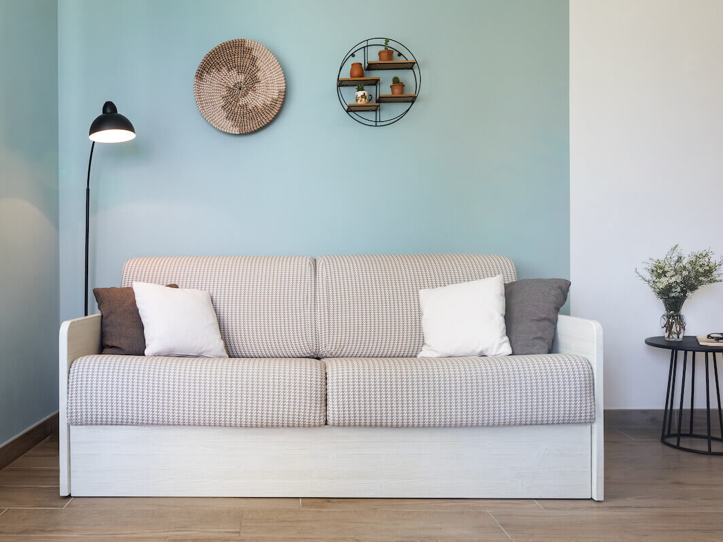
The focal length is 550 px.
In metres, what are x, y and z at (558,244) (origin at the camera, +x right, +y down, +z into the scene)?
(1.02, -0.14, 2.85)

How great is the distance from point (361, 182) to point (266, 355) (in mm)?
1003

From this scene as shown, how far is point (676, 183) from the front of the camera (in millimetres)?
2827

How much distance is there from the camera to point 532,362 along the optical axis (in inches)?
76.9

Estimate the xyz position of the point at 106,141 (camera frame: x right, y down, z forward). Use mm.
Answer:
(-1135, -578, 2475)

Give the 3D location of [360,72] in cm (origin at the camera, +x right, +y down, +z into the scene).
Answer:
(-1, -97, 271)

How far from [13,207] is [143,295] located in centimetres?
74

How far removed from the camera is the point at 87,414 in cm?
191

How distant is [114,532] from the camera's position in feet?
5.51

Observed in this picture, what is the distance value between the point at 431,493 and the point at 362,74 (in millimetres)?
1931

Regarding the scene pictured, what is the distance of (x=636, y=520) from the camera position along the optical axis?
5.79ft

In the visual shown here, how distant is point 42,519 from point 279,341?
1048mm

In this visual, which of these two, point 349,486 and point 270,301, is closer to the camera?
point 349,486

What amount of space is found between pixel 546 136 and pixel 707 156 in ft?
2.74

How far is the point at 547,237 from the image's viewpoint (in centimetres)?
284

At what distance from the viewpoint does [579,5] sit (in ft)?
9.31

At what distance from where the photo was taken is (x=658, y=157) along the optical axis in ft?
9.27

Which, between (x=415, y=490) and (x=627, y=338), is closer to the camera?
(x=415, y=490)

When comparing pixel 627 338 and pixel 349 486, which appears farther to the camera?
pixel 627 338

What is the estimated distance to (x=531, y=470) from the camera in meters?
1.94

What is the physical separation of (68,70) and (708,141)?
10.7 ft
